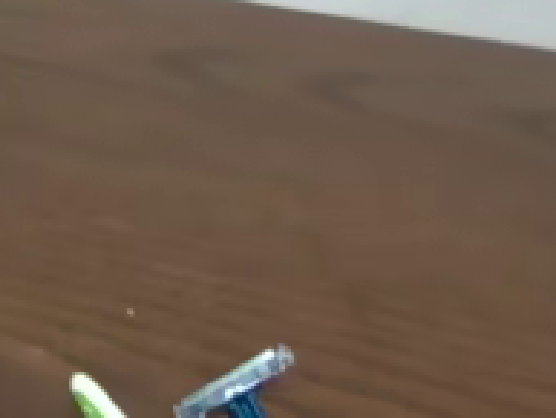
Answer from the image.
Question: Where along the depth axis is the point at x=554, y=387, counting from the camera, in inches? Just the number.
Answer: 14.9

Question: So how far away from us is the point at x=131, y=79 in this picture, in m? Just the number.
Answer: 0.501

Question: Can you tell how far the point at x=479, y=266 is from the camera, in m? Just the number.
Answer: 0.432

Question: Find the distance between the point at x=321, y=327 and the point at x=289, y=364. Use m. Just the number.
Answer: 0.031

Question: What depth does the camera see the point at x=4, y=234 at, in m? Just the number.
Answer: 0.376

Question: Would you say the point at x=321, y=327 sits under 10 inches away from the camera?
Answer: Nope.

